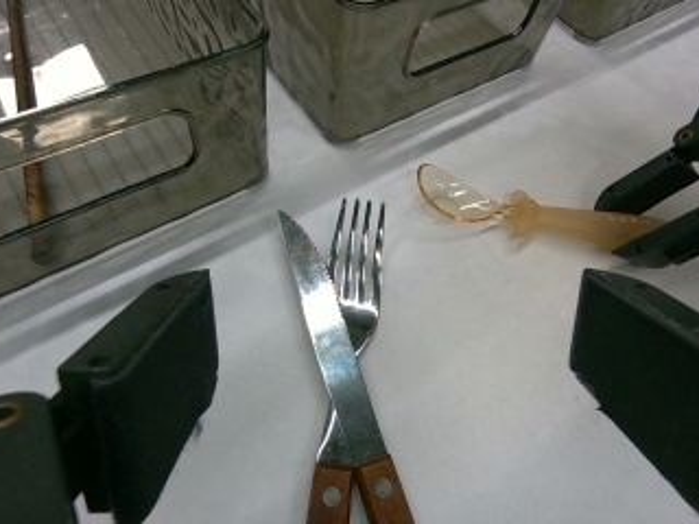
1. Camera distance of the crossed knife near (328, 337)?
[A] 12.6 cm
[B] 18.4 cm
B
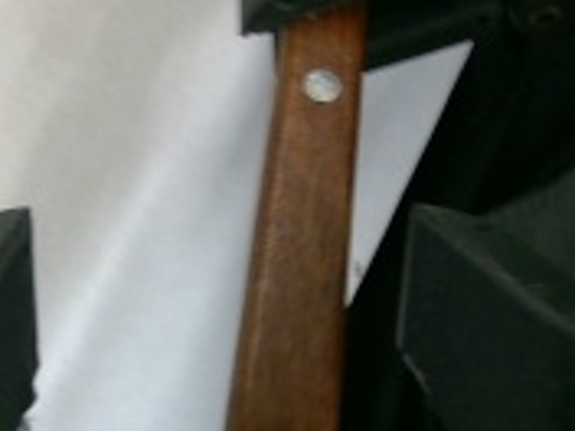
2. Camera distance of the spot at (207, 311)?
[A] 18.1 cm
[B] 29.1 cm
A
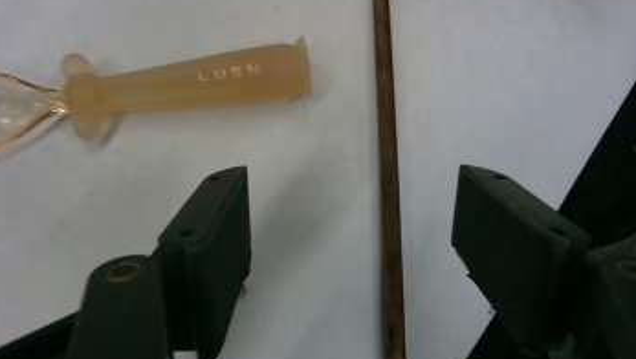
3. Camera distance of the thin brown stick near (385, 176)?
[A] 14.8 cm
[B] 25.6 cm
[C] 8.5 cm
A
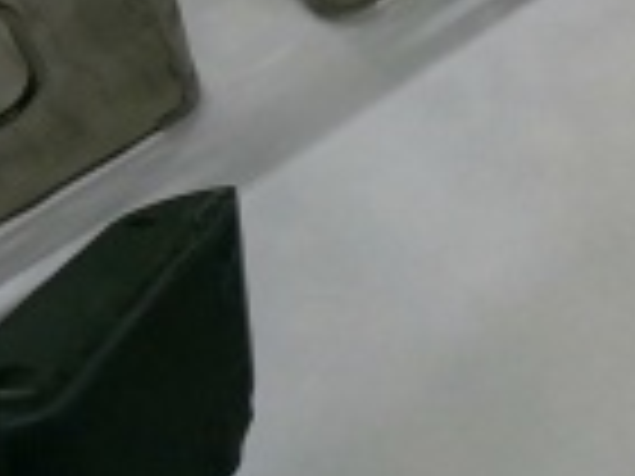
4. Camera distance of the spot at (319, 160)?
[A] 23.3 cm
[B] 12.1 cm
A
